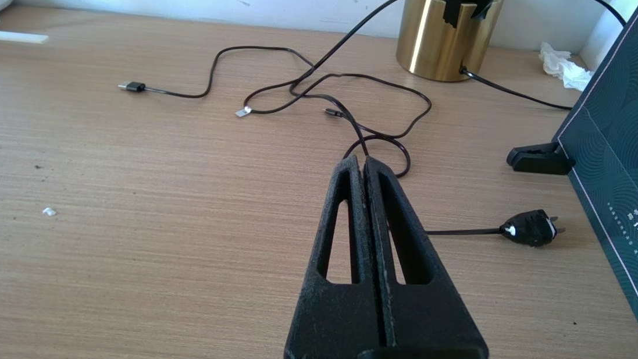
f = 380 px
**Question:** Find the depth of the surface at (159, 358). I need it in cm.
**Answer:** 25.7 centimeters

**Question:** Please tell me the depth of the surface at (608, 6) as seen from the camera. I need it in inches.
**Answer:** 16.6 inches

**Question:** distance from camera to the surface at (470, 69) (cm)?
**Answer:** 49.2 centimeters

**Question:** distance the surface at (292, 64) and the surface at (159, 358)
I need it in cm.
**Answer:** 38.9 centimeters

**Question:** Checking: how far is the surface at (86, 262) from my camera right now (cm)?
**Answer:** 30.4 centimeters

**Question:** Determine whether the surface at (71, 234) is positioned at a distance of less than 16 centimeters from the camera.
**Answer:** nope

